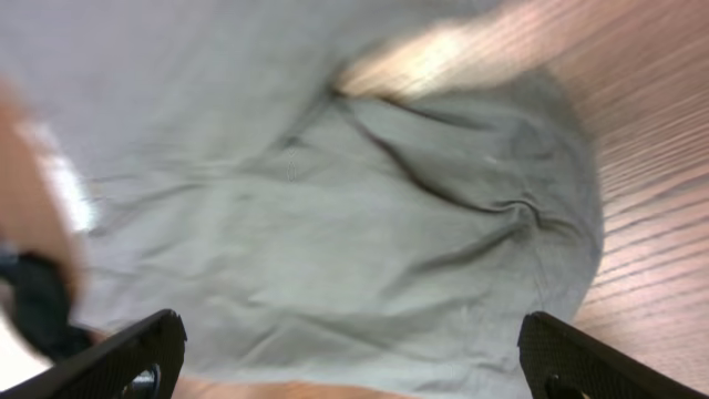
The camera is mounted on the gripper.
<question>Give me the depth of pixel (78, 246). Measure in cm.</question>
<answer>45.9 cm</answer>
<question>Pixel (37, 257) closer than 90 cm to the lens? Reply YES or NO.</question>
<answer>YES</answer>
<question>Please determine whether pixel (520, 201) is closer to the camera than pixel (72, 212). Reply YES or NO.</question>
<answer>YES</answer>
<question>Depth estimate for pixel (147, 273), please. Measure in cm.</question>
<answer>42.3 cm</answer>
